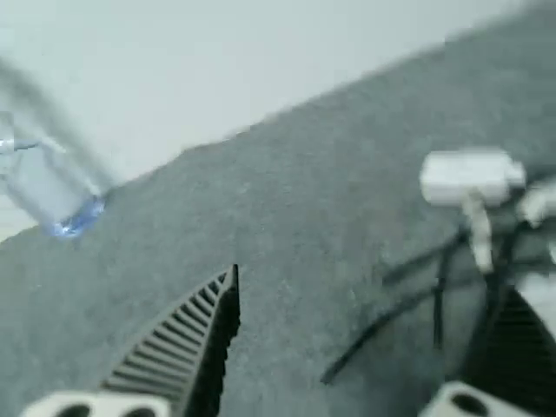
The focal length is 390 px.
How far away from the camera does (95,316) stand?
1.045ft

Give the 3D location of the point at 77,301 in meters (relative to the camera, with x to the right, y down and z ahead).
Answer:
(-0.173, 0.080, 0.342)

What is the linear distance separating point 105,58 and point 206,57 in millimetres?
97

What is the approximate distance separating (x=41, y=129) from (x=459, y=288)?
0.404 meters

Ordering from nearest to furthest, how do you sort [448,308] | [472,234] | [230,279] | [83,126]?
[230,279] < [448,308] < [472,234] < [83,126]

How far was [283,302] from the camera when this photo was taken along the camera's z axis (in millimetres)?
253

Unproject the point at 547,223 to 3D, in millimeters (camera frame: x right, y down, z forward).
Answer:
(154, 8, 222)

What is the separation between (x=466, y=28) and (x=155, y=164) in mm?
376

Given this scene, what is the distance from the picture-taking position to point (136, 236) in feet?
1.236

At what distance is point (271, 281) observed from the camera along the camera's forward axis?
0.270 meters

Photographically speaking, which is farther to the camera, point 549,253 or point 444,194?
point 444,194

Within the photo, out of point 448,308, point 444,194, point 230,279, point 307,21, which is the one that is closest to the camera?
point 230,279

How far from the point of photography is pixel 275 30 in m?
0.395

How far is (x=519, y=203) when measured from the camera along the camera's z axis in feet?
0.785

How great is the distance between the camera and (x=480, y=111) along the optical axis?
0.319 metres

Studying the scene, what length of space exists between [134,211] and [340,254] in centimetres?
24.5

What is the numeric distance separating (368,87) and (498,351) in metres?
0.373

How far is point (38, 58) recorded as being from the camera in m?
0.376

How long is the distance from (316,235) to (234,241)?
2.74 inches

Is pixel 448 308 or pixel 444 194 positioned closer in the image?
pixel 448 308

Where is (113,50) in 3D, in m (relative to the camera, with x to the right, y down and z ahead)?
(-0.158, -0.154, 0.382)

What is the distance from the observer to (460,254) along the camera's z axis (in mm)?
228

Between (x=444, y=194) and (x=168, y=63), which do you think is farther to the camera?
(x=168, y=63)
